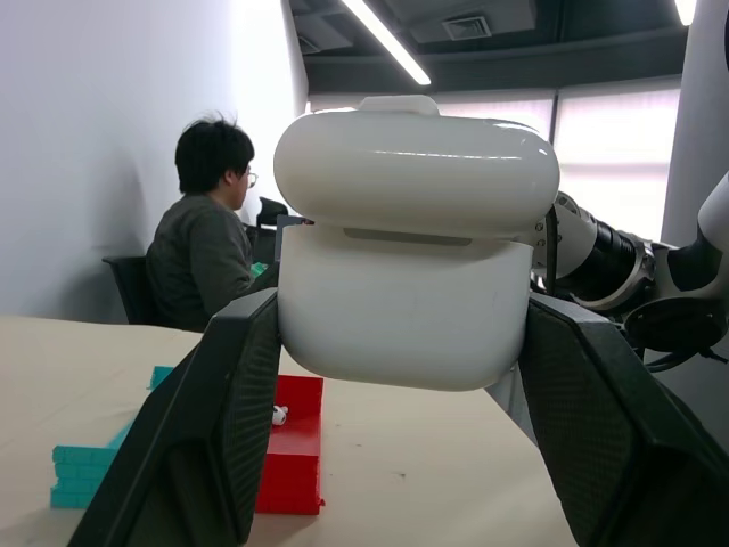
Give the pixel coordinates of any case.
(416, 275)
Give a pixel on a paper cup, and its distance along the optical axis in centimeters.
paper cup not found
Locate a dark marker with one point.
not in the image
